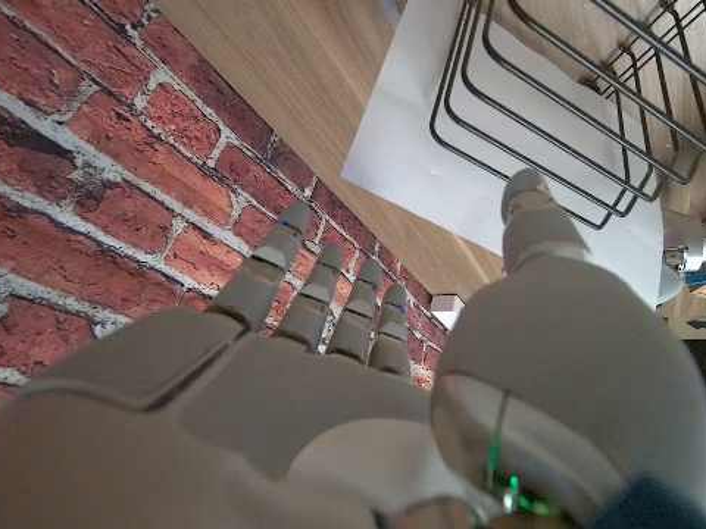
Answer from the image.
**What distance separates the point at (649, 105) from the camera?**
21.2 centimeters

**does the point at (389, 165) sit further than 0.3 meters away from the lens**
nope

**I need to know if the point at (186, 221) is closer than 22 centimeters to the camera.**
nope

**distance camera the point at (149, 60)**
43.4 centimeters

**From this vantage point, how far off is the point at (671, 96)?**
31.9 centimeters

